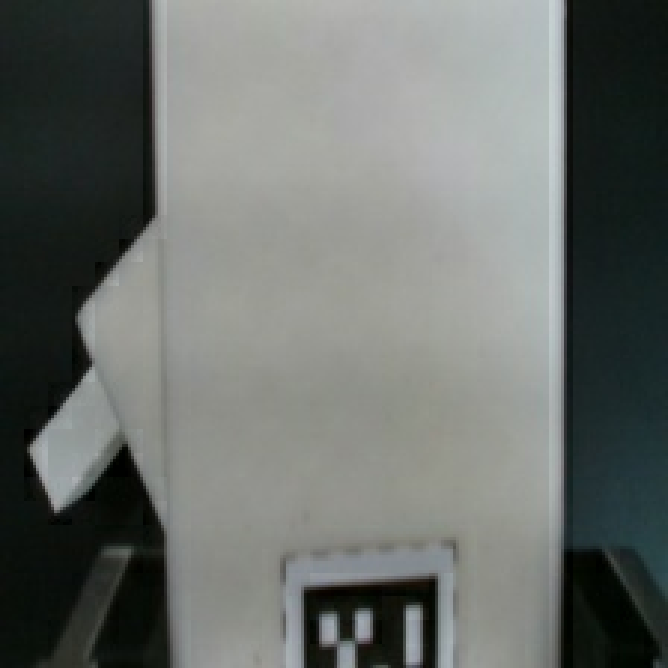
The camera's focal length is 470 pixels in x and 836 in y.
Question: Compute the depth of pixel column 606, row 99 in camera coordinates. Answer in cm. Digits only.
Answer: 23.7

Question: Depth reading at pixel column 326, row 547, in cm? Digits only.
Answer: 6.4

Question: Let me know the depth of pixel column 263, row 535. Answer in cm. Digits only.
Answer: 6.4

